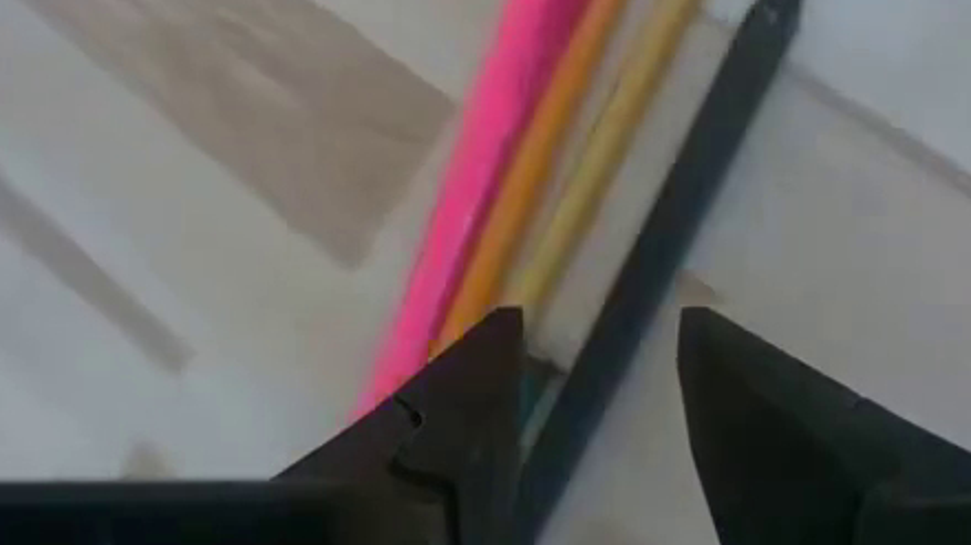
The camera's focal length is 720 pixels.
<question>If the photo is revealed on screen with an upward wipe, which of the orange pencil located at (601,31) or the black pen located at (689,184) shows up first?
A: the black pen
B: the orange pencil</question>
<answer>A: the black pen</answer>
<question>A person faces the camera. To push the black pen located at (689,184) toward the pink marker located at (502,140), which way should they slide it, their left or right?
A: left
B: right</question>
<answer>B: right</answer>
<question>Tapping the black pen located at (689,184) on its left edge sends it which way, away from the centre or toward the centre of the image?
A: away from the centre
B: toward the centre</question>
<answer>A: away from the centre</answer>
